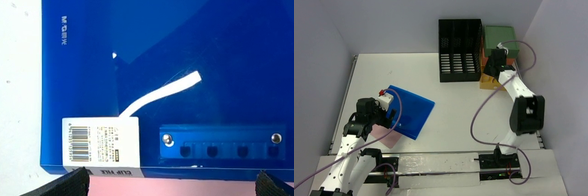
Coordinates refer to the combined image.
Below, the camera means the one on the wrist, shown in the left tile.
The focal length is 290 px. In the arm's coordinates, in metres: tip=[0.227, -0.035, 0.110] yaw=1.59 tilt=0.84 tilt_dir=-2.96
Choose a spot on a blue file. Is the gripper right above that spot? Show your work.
Blue file: at (242, 56)
Where the gripper would land: (195, 155)
Gap right in the image ≈ 0.036 m
Gap up in the image ≈ 0.079 m
Image right, in the arm's axes = (cos(yaw), sin(yaw)) = (cos(1.59), sin(1.59)) = (-0.019, 1.000)
Image up, in the arm's axes = (-sin(yaw), cos(yaw)) = (-1.000, -0.019)
Move = gap right × image right + gap up × image up = 0.036 × (-0.019, 1.000) + 0.079 × (-1.000, -0.019) = (-0.080, 0.034) m
New position = tip + move = (0.227, -0.035) + (-0.080, 0.034) = (0.147, -0.001) m
Length of the move = √((-0.080)² + 0.034²) = 0.087 m
Lined up (within 0.02 m)? 0.087 ≥ 0.02, so no
